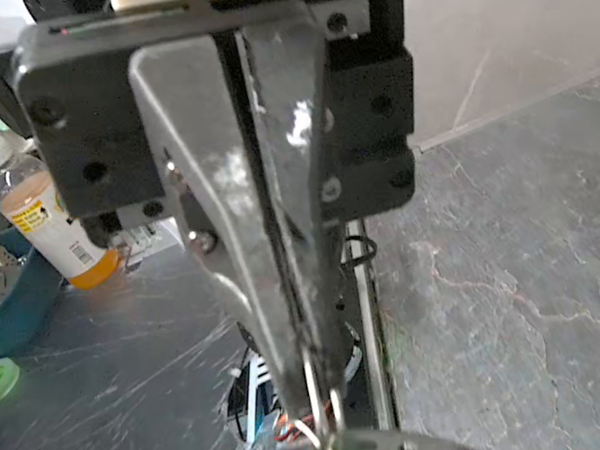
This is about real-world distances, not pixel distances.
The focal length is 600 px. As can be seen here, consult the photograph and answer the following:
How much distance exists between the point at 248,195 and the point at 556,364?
0.412 metres

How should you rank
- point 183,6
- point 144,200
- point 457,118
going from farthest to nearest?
1. point 457,118
2. point 144,200
3. point 183,6

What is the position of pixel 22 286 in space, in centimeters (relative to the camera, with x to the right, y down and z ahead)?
(-31.2, 6.1, 77.4)

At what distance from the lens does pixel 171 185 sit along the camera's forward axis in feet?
0.520

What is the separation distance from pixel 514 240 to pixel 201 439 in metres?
0.331

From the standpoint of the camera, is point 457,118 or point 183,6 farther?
point 457,118

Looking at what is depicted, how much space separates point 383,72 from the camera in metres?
0.174

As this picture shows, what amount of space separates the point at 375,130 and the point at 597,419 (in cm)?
34.2

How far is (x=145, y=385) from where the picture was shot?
65.7cm

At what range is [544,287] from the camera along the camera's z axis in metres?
0.510

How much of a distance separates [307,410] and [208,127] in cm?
5.9

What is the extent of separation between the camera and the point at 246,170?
5.05 inches

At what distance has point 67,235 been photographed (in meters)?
0.768

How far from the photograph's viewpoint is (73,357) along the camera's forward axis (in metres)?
0.743

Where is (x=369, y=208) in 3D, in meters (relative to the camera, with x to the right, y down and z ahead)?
(0.023, -0.005, 0.193)

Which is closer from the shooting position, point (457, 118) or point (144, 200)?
point (144, 200)

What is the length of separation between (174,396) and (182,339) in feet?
0.210

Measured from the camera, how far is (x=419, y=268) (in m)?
0.593

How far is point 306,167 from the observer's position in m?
0.128

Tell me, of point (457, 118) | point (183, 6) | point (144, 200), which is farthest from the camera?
point (457, 118)

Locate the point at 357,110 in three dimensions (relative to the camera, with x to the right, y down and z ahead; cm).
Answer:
(1.8, -3.3, 18.0)

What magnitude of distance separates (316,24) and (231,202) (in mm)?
50
